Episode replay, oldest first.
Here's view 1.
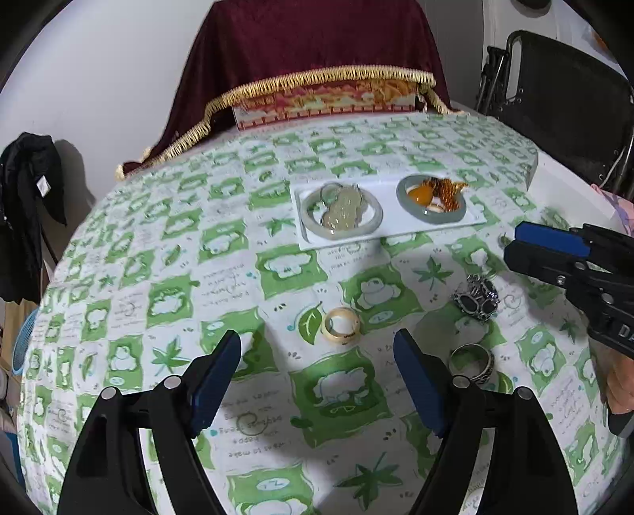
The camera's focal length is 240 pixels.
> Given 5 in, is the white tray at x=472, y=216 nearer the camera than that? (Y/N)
N
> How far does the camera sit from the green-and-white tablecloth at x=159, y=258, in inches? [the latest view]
7.4
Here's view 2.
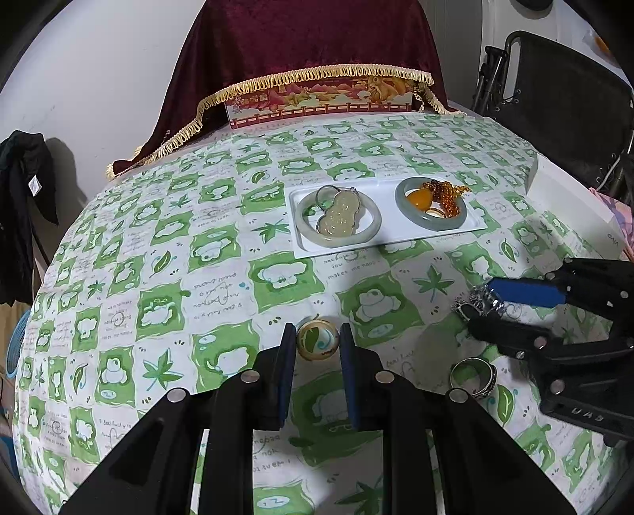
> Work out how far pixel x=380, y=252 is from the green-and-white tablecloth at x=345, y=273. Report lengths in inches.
1.3
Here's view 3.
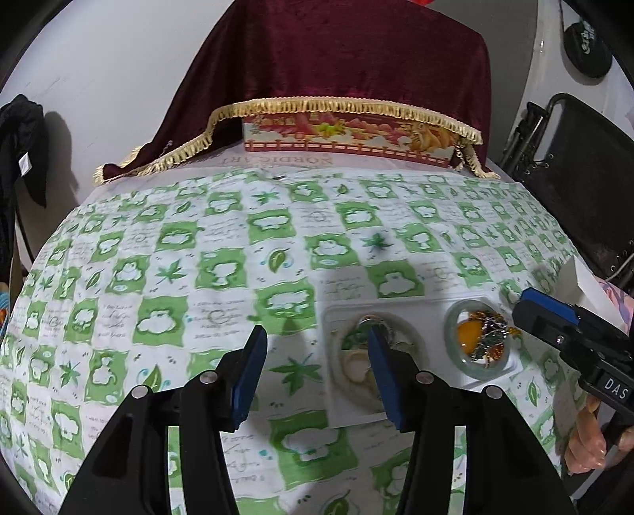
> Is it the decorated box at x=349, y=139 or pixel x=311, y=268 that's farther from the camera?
decorated box at x=349, y=139
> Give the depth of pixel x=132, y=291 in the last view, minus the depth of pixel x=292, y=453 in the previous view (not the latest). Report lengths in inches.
2.6
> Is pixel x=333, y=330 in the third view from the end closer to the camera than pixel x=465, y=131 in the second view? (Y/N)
Y
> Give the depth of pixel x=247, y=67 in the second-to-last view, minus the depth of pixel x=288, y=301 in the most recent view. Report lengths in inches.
5.5
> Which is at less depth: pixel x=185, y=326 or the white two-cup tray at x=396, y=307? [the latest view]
pixel x=185, y=326
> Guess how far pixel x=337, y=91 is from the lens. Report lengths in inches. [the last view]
11.6
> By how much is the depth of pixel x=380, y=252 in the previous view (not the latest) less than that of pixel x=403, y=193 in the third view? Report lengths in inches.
4.6
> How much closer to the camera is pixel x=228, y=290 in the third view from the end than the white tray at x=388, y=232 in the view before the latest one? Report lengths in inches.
1.1
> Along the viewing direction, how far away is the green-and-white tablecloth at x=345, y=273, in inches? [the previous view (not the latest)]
6.5
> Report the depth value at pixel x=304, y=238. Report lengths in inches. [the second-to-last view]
7.3
